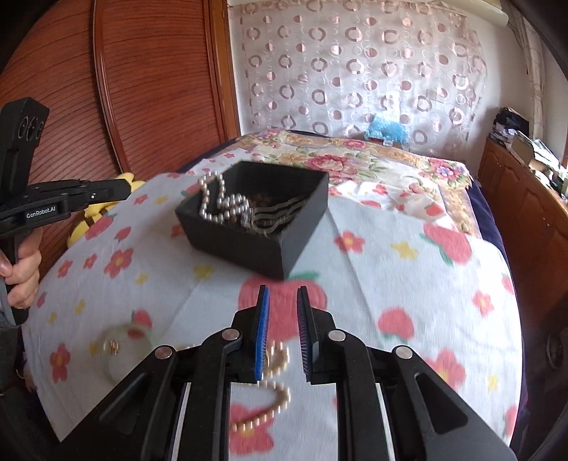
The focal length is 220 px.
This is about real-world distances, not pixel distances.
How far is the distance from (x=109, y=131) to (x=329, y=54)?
1763 mm

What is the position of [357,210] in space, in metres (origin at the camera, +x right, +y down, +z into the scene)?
(0.099, -0.038, 0.277)

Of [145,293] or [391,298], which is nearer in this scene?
[391,298]

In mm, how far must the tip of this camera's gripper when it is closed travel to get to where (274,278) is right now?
76

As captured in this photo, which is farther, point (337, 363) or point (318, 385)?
point (318, 385)

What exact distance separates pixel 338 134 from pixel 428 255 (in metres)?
1.95

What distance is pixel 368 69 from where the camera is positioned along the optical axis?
52.13 inches

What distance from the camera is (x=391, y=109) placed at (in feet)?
4.89

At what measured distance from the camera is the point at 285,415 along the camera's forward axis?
117 mm

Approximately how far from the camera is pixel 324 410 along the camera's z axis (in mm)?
117

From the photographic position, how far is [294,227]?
18.4cm

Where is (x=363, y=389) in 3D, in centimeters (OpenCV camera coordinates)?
(2.4, 4.4, 5.0)

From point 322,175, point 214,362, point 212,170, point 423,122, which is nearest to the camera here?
point 214,362

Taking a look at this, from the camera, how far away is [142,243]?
26.3 centimetres

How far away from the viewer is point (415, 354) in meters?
0.06

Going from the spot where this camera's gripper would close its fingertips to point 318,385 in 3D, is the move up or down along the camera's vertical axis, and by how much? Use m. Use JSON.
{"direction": "down", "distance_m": 0.070}

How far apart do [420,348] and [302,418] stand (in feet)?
0.36

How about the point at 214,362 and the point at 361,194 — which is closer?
the point at 214,362

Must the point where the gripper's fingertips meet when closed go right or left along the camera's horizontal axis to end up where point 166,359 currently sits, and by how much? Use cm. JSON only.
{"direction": "left", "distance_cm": 4.3}

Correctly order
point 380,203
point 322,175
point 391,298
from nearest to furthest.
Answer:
point 391,298 → point 322,175 → point 380,203

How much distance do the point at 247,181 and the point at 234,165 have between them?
0.096ft

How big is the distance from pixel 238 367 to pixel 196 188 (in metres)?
0.35

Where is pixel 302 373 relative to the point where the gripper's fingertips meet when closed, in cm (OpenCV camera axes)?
(1.3, 6.4, 1.1)

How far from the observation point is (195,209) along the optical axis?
9.32 inches

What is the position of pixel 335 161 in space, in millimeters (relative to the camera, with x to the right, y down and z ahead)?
(270, -398, 1051)

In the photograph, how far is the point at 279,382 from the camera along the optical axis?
0.14 metres

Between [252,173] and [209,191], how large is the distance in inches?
2.65
